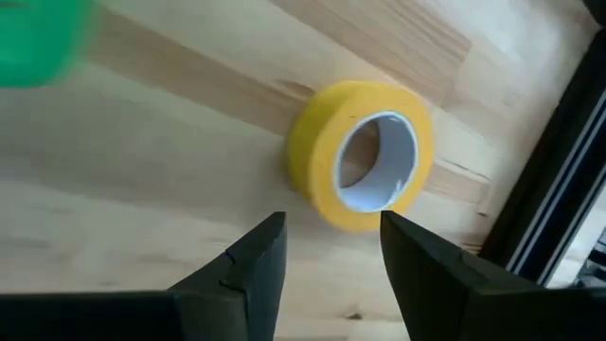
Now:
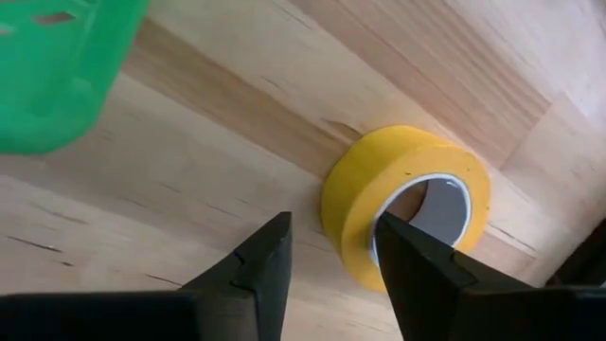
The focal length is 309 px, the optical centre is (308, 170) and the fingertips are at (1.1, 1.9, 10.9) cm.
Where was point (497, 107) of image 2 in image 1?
[427, 50]
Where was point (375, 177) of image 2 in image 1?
[326, 125]
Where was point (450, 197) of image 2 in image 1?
[399, 135]
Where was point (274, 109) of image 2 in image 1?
[230, 77]
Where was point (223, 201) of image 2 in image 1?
[200, 171]
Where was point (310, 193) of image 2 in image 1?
[276, 152]
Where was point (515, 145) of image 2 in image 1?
[450, 83]
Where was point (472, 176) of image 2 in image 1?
[410, 110]
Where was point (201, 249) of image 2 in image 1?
[187, 223]
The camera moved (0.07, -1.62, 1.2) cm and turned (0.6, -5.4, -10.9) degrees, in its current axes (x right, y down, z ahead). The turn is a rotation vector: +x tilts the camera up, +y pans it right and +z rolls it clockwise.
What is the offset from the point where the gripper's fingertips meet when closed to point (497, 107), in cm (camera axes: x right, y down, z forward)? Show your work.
In image 1: (427, 50)
Lens distortion: small
With the camera's turn undone = (427, 50) rotated by (-0.6, 5.4, 10.9) degrees = (483, 77)
Disparity in y = 77 - 107 = -30 px
Pixels from centre = 77 - 170 = -93 px
Depth = (focal length × move down - pixels from centre × move ahead) / disparity = (309 × (-1.62) - (-93) × 1.2) / (-30) = (-500.58 - (-111.6)) / (-30) = -388.98 / (-30) = 13.0 cm
Right of the camera = (x - centre x) × depth / focal length = (497 - 308) × 13.0 / 309 = 8.0 cm
Down from the camera = (y - centre y) × depth / focal length = (107 - 170) × 13.0 / 309 = -2.7 cm
From the fingertips = (right, down, depth) - fingertips = (8.0, -2.7, 13.0) - (1.1, 1.9, 10.9) = (6.9, -4.6, 2.1) cm
If I closed now, would that point be between the fingertips? no
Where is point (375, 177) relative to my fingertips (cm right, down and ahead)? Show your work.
In image 1: (326, 125)
Lens distortion: small
With the camera's turn undone = (326, 125) rotated by (-0.6, 5.4, 10.9) degrees = (363, 135)
Disparity in y = 135 - 177 = -42 px
Pixels from centre = 135 - 170 = -35 px
Depth = (focal length × move down - pixels from centre × move ahead) / disparity = (309 × (-1.62) - (-35) × 1.2) / (-42) = (-500.58 - (-42)) / (-42) = -458.58 / (-42) = 10.9 cm
Right of the camera = (x - centre x) × depth / focal length = (375 - 308) × 10.9 / 309 = 2.4 cm
Down from the camera = (y - centre y) × depth / focal length = (177 - 170) × 10.9 / 309 = 0.2 cm
From the fingertips = (right, down, depth) - fingertips = (2.4, 0.2, 10.9) - (1.1, 1.9, 10.9) = (1.3, -1.7, 0.0) cm
If I closed now, would that point be between the fingertips? maybe
